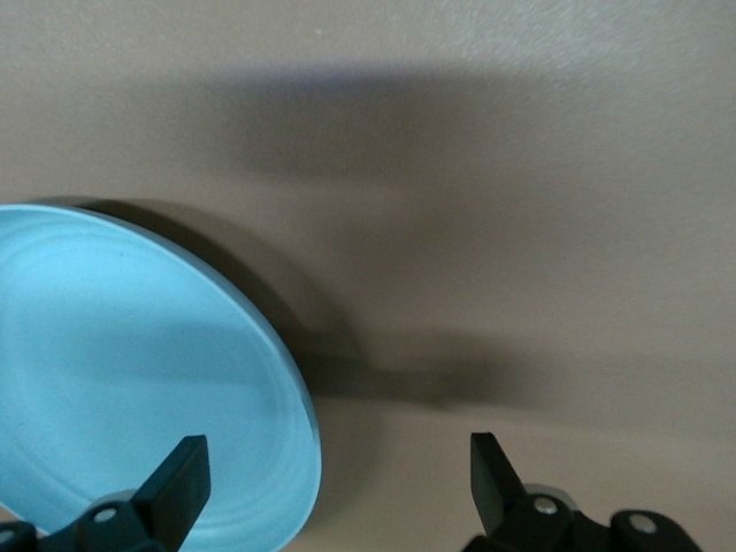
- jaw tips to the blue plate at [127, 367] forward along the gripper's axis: 1.7 inches
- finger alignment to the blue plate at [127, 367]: 4.0 inches to the left; 0.5 inches up
